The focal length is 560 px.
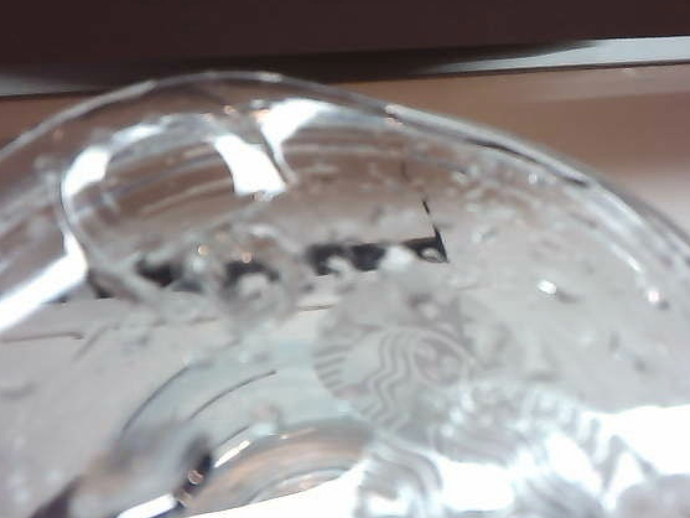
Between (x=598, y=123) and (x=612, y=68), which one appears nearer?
(x=598, y=123)

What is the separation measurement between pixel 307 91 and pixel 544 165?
12.0 cm

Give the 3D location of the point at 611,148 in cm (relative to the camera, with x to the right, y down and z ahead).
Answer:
(12.9, -5.4, 27.0)

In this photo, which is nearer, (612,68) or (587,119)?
(587,119)

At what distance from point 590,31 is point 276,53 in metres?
0.165

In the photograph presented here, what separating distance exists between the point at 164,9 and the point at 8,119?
0.301 feet

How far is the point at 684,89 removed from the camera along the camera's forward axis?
12.34 inches

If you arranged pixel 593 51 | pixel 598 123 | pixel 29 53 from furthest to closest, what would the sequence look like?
1. pixel 593 51
2. pixel 598 123
3. pixel 29 53

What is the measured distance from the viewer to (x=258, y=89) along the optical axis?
0.911ft

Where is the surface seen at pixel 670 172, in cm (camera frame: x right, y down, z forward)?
(15.1, -4.0, 25.7)

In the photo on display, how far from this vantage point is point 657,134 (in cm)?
28.1

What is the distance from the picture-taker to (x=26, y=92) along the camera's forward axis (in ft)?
0.950

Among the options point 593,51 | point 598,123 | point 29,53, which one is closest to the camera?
point 29,53

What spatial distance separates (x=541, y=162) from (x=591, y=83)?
99 millimetres

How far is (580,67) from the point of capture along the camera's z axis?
0.330 metres

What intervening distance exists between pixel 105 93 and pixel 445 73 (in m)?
0.180

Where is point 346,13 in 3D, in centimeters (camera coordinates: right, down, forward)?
(0.1, -11.6, 26.9)

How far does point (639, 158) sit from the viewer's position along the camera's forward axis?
0.871 ft

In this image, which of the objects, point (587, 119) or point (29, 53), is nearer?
point (29, 53)

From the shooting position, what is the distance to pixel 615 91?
31.1 centimetres

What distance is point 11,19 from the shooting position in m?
0.249

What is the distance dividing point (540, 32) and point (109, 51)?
0.212m

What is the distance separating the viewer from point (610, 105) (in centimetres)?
29.9
